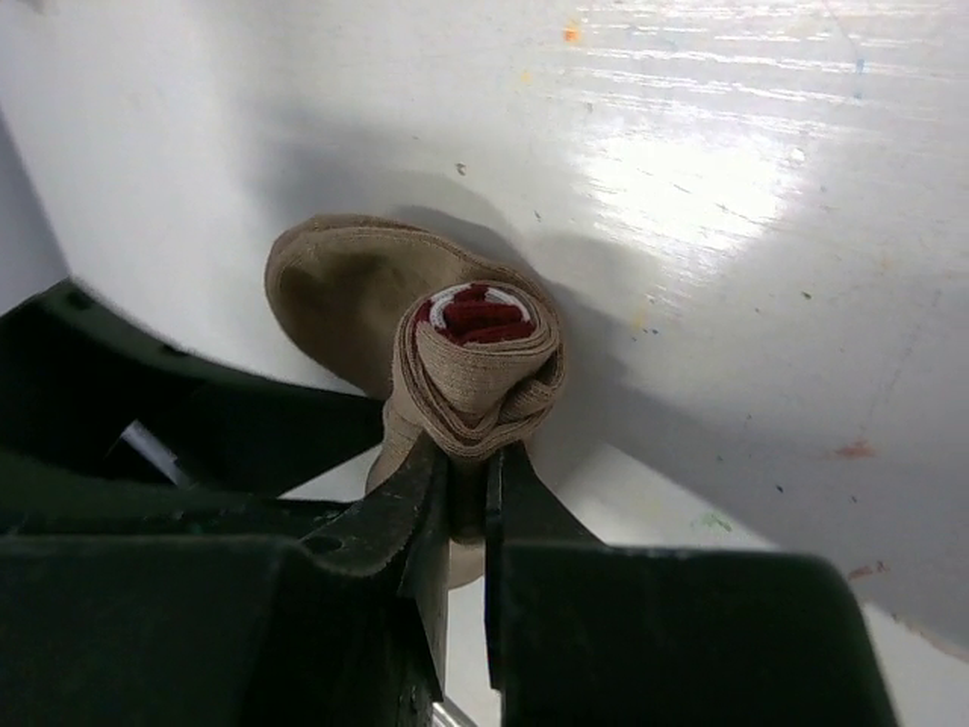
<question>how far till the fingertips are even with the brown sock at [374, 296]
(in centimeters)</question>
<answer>Approx. 3.6cm.</answer>
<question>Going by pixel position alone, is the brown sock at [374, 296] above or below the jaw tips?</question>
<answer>Above.</answer>
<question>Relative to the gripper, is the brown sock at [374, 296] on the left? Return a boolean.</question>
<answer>True</answer>
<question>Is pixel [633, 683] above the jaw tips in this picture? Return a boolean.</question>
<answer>False.</answer>
